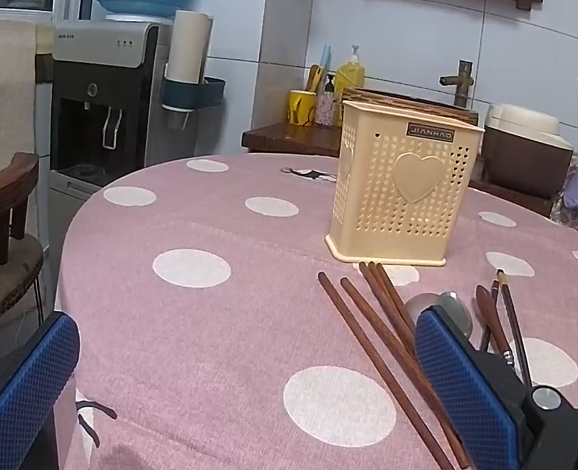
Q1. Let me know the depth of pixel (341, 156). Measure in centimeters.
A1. Close to 42.8 cm.

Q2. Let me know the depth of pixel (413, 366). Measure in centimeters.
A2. Close to 27.5 cm.

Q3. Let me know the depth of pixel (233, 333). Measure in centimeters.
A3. Close to 29.0 cm.

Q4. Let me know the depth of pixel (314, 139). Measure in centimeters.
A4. Close to 107.4 cm.

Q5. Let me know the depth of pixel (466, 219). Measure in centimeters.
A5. Close to 61.4 cm.

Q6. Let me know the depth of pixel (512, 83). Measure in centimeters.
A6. Close to 117.0 cm.

